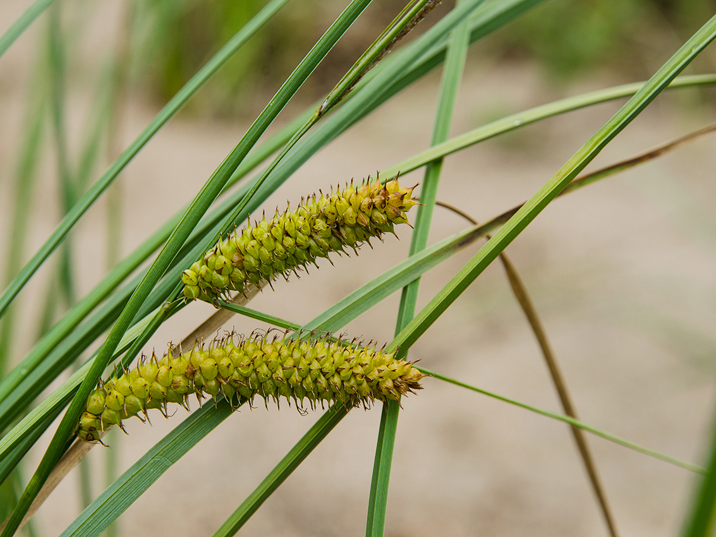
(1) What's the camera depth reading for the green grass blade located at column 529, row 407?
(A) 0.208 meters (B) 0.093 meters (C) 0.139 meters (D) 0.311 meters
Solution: (B)
